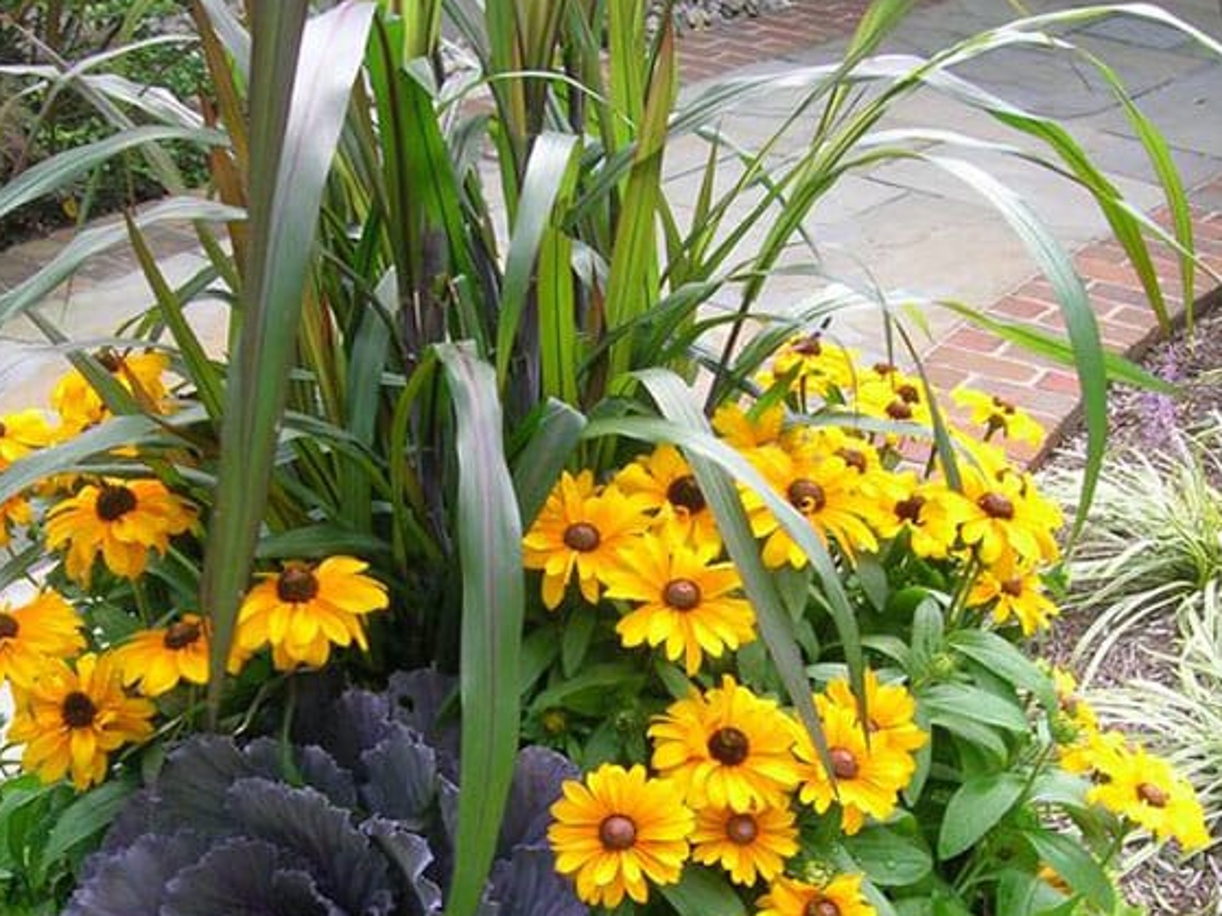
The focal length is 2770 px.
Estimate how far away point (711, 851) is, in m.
1.423
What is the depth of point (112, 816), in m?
1.503
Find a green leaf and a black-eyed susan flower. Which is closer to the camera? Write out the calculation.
Green leaf: pixel (484, 641), depth ≈ 123.1 cm
Black-eyed susan flower: pixel (307, 613), depth ≈ 142.4 cm
Comparison: 123.1 < 142.4
Answer: green leaf
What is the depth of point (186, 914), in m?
1.438
